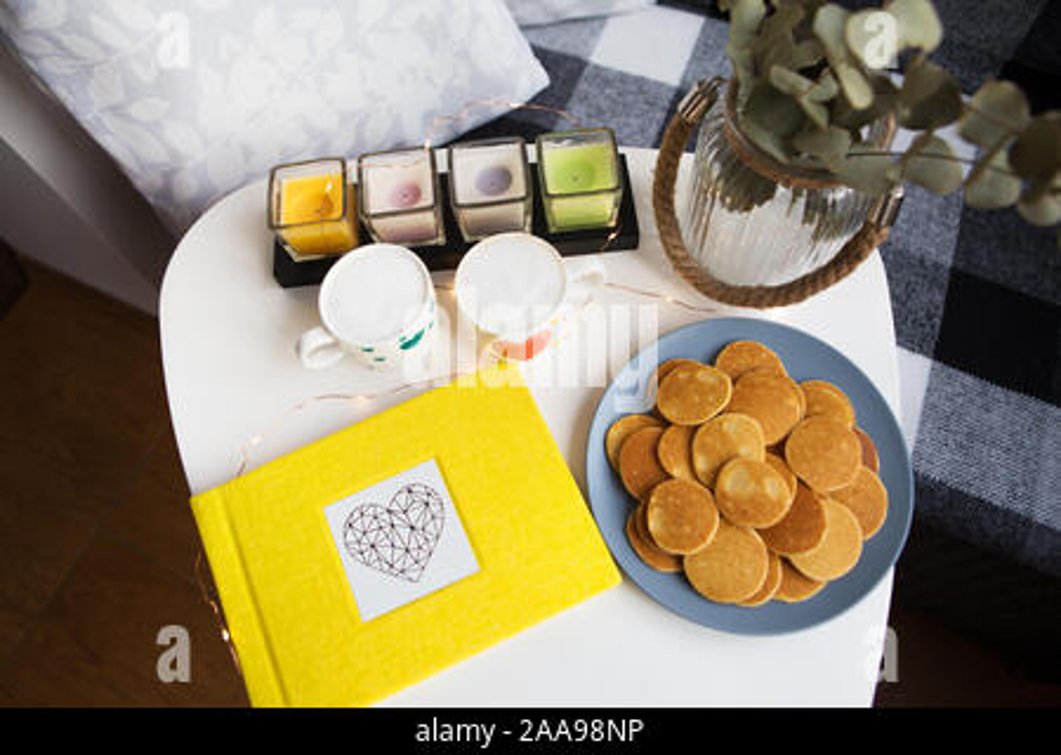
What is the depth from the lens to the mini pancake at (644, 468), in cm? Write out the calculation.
Opposite edges: (640, 429), (640, 499)
Physical span across the line of sight: about 6.3 cm
Apparent span = 499 - 429 = 70 px
Focal length: about 720 px
Depth = focal length * physical span / apparent span = 720 * 6.3 / 70 = 64.8 cm
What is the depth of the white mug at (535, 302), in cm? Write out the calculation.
Opposite edges: (453, 280), (603, 280)
Physical span across the line of sight: about 13.3 cm
Apparent span = 603 - 453 = 150 px
Depth = focal length * physical span / apparent span = 720 * 13.3 / 150 = 63.8 cm
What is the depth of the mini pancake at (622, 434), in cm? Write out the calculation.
Opposite edges: (610, 465), (658, 419)
Physical span across the line of sight: about 6.1 cm
Apparent span = sqrt((658 - 610)^2 + (465 - 419)^2) = 66 px
Depth = focal length * physical span / apparent span = 720 * 6.1 / 66 = 66.5 cm
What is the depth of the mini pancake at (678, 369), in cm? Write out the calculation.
Opposite edges: (656, 381), (700, 364)
Physical span across the line of sight: about 4.5 cm
Apparent span = sqrt((700 - 656)^2 + (381 - 364)^2) = 47 px
Depth = focal length * physical span / apparent span = 720 * 4.5 / 47 = 68.9 cm
